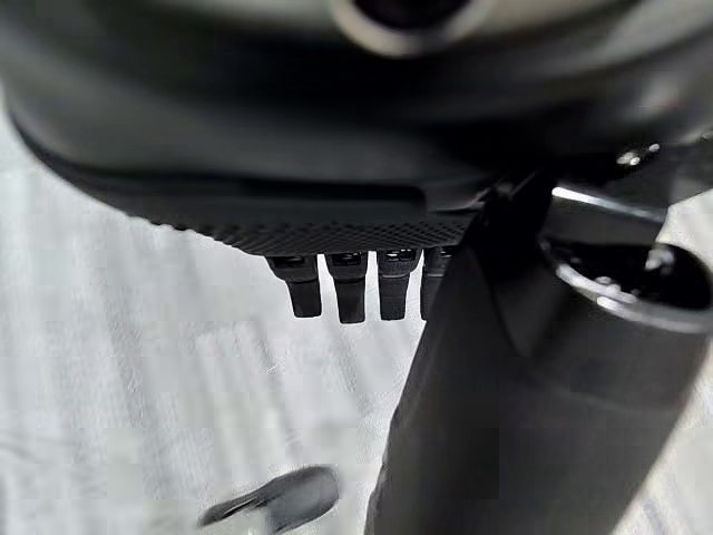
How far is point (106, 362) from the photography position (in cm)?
53.3

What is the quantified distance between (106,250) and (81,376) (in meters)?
0.213

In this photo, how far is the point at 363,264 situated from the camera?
136 millimetres

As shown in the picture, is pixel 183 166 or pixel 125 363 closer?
pixel 183 166

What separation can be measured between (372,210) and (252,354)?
55.5 cm

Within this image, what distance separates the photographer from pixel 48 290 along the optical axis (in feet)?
1.837

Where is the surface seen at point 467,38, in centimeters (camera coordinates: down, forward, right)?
(-3.0, 4.2, 1.2)

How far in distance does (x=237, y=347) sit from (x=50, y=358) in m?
0.282

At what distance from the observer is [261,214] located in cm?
6.9

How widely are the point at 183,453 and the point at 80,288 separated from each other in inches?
12.83

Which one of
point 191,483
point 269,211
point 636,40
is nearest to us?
point 636,40

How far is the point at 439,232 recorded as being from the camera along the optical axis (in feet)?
0.262

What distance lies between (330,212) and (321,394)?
537 mm

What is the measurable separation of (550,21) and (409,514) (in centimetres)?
9.2

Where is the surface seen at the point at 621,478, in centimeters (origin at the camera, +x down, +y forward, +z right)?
(3.3, 5.6, 4.1)

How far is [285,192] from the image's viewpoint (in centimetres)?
6.3

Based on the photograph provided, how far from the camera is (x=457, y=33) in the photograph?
1.63 inches

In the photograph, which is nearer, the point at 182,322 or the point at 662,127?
the point at 662,127

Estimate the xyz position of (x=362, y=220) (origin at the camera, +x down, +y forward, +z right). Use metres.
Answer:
(-0.013, 0.072, -0.002)

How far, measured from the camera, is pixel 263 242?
8.4 centimetres

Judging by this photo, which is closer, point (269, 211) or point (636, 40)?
point (636, 40)

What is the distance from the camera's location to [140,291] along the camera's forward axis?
57.6 cm

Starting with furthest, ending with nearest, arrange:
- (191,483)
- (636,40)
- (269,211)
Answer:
1. (191,483)
2. (269,211)
3. (636,40)
